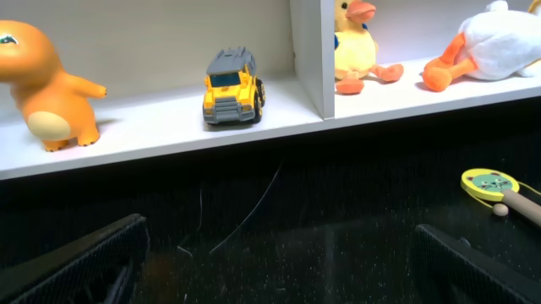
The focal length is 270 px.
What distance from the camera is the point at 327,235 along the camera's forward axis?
0.929ft

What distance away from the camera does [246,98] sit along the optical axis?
0.282 metres

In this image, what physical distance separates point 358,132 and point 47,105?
1.365 feet

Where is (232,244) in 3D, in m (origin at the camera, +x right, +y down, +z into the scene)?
(-0.034, 0.097, 0.290)

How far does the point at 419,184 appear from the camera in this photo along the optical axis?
32.7 cm

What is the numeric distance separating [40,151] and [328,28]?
0.359 metres

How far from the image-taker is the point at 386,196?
318 mm

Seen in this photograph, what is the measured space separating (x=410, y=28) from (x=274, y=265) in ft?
1.218

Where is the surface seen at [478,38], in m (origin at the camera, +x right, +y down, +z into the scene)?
(0.233, -0.124, 0.295)

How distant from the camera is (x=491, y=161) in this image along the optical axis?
13.49 inches

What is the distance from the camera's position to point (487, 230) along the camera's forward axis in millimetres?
263

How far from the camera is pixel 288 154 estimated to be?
0.418 meters

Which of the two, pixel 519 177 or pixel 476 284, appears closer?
pixel 476 284

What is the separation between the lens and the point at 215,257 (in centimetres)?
27.8

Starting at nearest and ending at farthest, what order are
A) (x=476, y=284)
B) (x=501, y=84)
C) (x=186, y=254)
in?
(x=476, y=284)
(x=186, y=254)
(x=501, y=84)

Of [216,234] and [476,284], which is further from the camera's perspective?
[216,234]

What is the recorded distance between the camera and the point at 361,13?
1.056ft

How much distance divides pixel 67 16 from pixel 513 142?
2.153 feet

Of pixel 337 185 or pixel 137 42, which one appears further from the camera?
pixel 137 42

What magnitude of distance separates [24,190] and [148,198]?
22.9 cm

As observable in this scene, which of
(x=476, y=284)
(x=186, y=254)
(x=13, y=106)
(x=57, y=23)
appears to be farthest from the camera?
(x=13, y=106)

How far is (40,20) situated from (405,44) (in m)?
0.536

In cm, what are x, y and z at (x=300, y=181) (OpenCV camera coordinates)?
(4.8, 3.9, 36.2)
